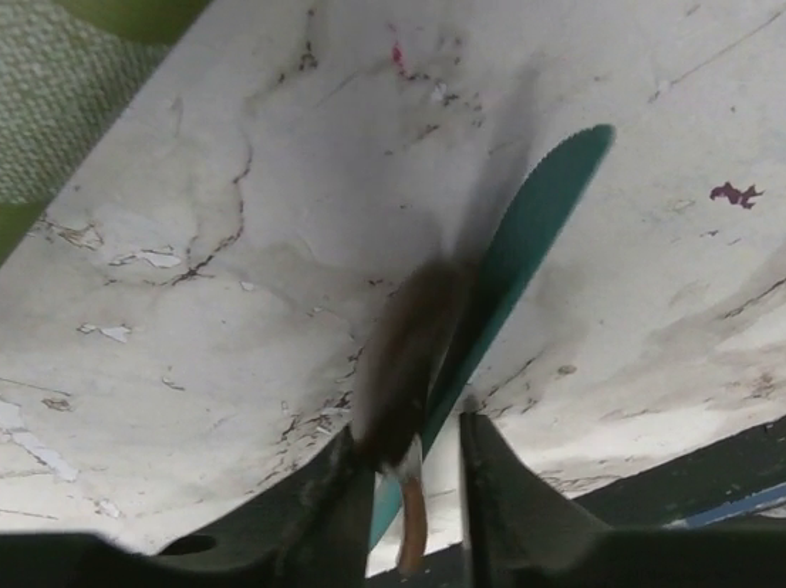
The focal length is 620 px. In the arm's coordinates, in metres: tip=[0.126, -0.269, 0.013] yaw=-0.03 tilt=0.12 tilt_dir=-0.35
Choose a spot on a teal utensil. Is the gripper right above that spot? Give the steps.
Teal utensil: pixel (543, 205)
Spot straight below the gripper: (421, 425)
Error right in the image ≈ 0.021 m
Error up in the image ≈ 0.067 m
Image right, in the arm's axes = (cos(yaw), sin(yaw)) = (cos(-0.03), sin(-0.03)) = (1.000, -0.030)
Image up, in the arm's axes = (-sin(yaw), cos(yaw)) = (0.030, 1.000)
Move = error right × image right + error up × image up = 0.021 × (1.000, -0.030) + 0.067 × (0.030, 1.000) = (0.023, 0.066) m
New position = tip + move = (0.126, -0.269) + (0.023, 0.066) = (0.149, -0.203) m
Length of the move = √(0.023² + 0.066²) = 0.070 m
Lined up (within 0.02 m)? 0.070 ≥ 0.02, so no
